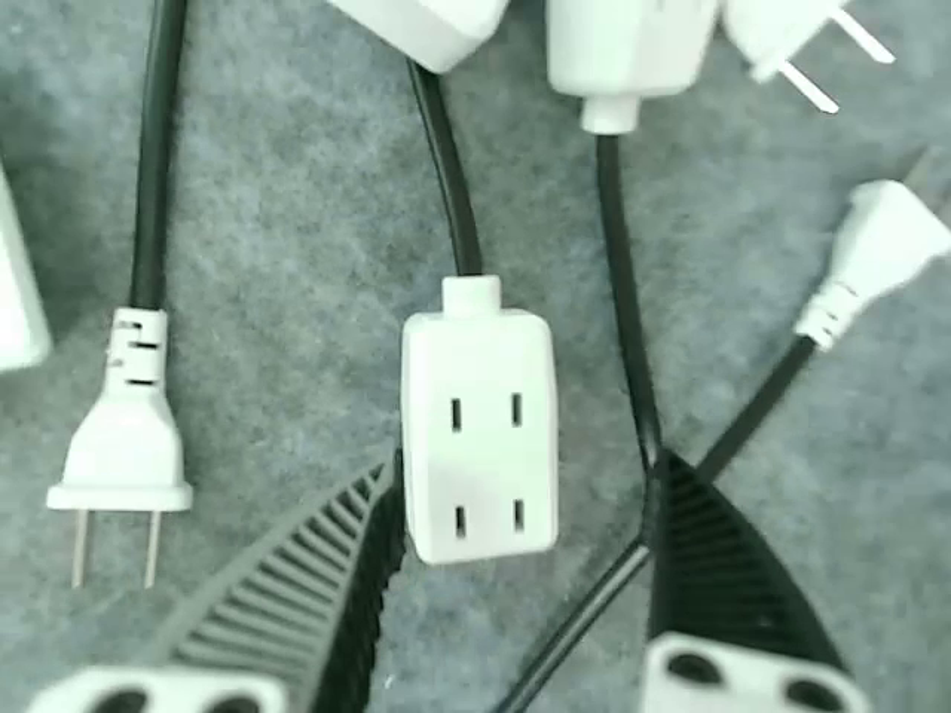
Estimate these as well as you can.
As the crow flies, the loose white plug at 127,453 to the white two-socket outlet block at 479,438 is 6.7 centimeters.
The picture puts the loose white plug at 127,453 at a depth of 12.7 centimeters.
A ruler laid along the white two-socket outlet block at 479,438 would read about 5.7 centimeters.
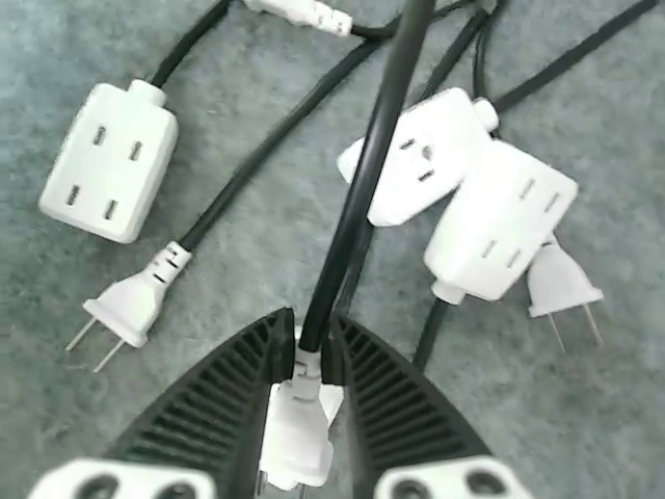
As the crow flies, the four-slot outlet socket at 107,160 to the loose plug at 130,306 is 5.1 centimeters.
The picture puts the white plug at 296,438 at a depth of 13.0 centimeters.
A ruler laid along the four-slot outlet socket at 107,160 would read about 5.6 centimeters.
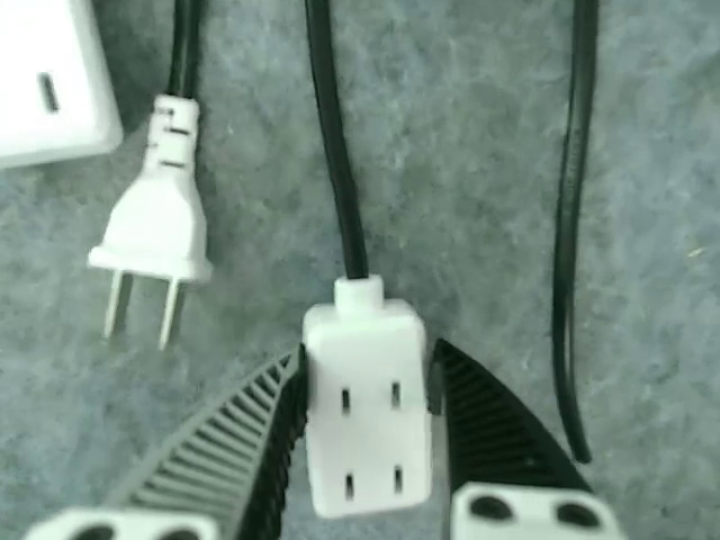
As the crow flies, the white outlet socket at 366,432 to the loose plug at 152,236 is 6.4 centimeters.
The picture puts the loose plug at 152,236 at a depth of 10.7 centimeters.
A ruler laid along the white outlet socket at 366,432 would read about 5.5 centimeters.
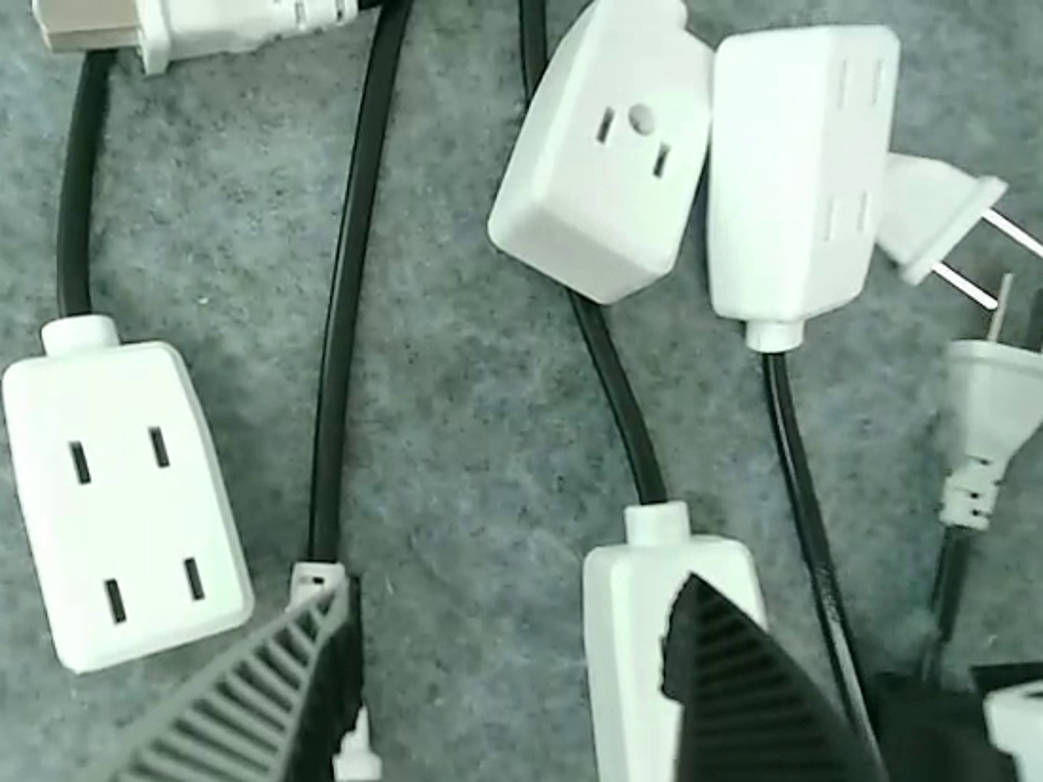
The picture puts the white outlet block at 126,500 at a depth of 13.4 centimeters.
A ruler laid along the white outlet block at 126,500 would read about 5.0 centimeters.
